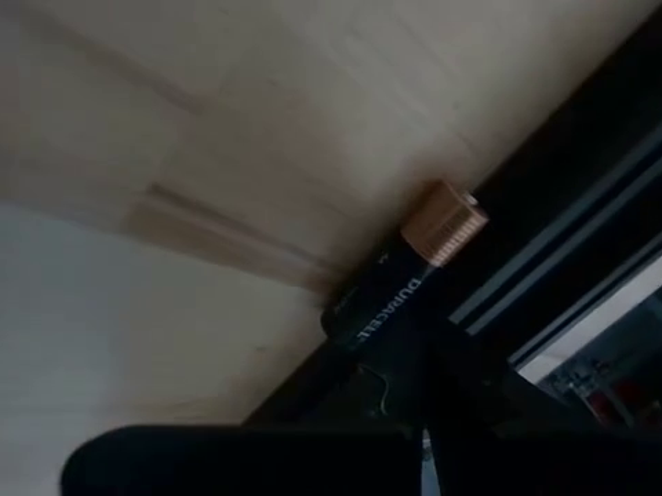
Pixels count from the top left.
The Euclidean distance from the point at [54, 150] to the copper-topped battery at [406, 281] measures 0.073 metres.
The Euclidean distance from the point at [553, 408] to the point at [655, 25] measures 0.089 metres.
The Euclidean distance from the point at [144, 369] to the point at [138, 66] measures 0.072 metres.
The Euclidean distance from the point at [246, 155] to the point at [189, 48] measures 0.020 metres.
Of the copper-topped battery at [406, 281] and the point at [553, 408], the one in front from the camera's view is the point at [553, 408].
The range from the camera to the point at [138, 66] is 0.065 metres.
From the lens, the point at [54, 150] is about 0.069 metres away.
